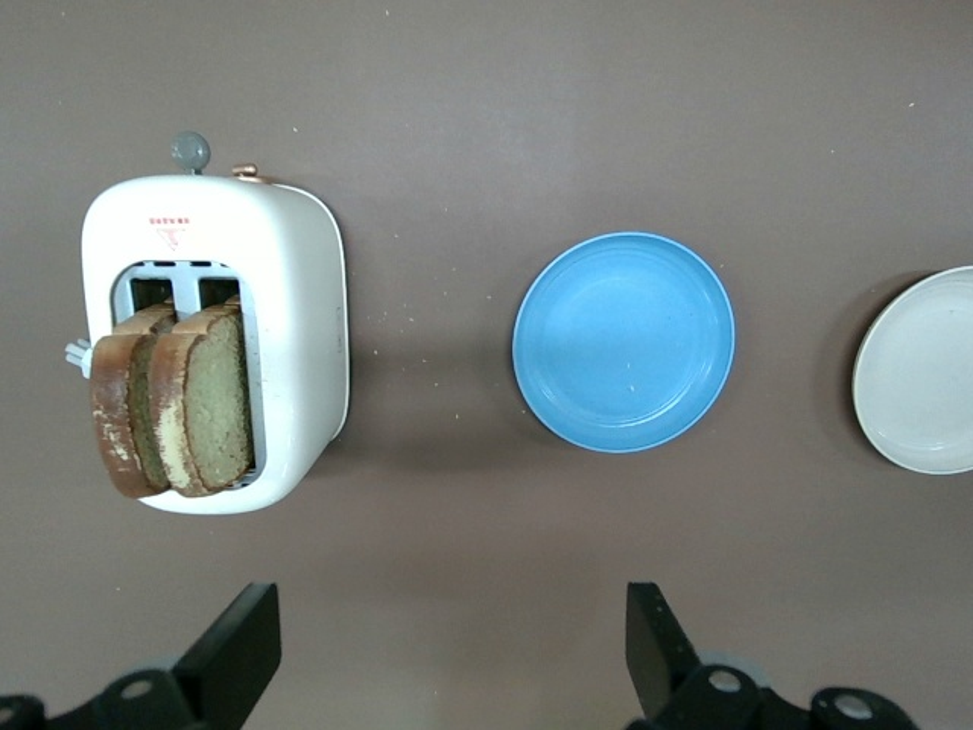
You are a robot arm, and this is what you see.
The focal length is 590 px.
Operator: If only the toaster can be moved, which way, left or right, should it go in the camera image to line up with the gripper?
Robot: right
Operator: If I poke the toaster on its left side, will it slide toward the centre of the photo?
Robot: yes
